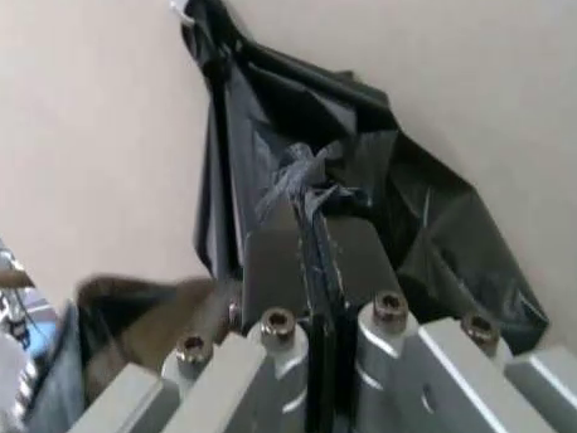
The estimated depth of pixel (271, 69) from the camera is 38.2 cm.
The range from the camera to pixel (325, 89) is 35.5 cm.
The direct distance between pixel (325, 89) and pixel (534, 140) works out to 18.7 cm.
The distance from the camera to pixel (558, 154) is 37.3 cm.
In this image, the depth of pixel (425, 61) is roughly 37.4 cm.
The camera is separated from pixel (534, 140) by 37.4 cm.
